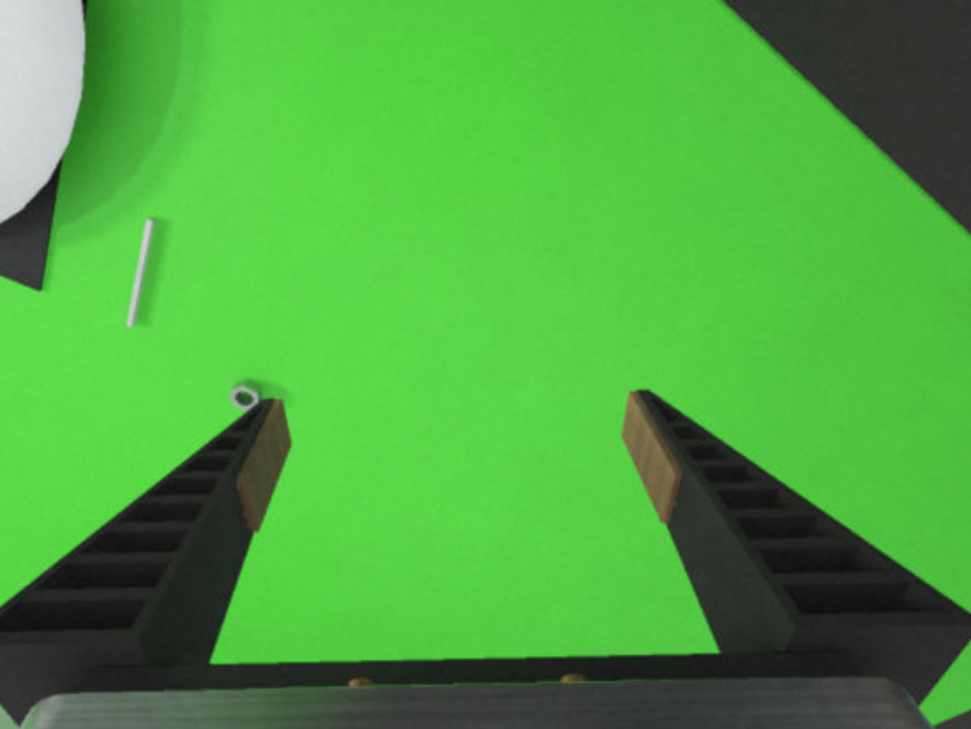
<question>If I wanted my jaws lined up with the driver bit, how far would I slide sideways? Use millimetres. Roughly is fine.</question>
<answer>162 millimeters to the left</answer>
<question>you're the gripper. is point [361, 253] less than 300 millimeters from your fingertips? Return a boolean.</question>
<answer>true</answer>
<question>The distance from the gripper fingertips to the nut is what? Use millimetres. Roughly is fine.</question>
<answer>about 201 millimeters</answer>
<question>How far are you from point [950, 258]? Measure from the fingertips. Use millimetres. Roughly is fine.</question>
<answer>about 288 millimeters</answer>
